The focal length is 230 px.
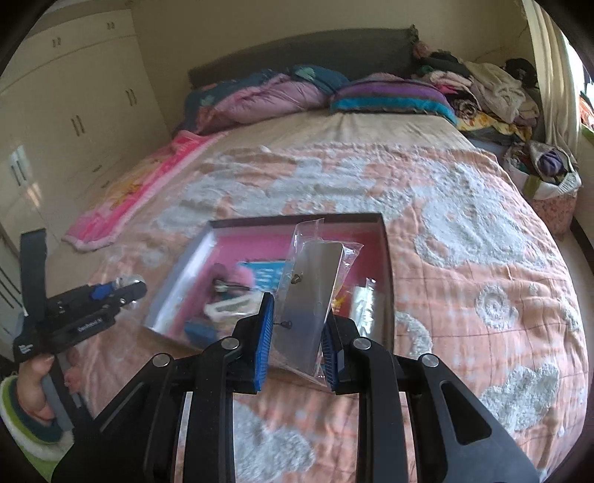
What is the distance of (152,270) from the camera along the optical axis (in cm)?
38.0

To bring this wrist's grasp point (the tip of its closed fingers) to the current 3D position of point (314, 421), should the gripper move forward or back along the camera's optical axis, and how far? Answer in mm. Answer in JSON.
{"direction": "forward", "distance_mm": 42}

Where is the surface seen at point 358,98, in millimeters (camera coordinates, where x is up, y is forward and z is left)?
(686, 894, -301)

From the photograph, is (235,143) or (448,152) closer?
(448,152)

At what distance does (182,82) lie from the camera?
6.163 feet

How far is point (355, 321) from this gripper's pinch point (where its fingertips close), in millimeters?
117

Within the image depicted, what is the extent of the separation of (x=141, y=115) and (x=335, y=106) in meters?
2.39

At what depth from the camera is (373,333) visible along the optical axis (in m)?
0.21

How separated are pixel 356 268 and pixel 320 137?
1.980 feet

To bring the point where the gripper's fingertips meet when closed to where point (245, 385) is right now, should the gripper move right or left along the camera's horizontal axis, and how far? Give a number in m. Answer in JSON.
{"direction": "left", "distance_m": 0.017}

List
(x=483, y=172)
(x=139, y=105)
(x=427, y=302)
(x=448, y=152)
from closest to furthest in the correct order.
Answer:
(x=427, y=302) < (x=483, y=172) < (x=448, y=152) < (x=139, y=105)

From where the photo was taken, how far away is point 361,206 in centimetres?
39.9

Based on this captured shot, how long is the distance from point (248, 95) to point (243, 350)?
4.414 feet

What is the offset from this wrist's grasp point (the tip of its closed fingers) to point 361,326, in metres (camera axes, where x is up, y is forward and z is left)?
(-0.047, 0.086, -0.066)

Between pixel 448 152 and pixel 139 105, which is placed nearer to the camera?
pixel 448 152

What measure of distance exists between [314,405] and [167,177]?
2.968 ft

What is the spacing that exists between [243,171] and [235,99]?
777mm

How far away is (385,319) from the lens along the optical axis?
0.22 m

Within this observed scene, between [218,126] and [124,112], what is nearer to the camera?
[218,126]

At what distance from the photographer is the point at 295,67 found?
1.03m

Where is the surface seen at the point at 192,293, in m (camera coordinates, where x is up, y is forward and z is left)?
(-0.077, 0.323, 0.159)

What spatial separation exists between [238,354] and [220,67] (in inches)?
95.79

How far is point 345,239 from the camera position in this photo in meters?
0.34

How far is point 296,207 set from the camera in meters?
0.43

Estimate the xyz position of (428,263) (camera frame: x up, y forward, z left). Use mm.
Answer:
(-27, 272, -181)

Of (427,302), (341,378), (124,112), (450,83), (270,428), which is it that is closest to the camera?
(341,378)

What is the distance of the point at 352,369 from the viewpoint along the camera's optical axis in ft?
0.22
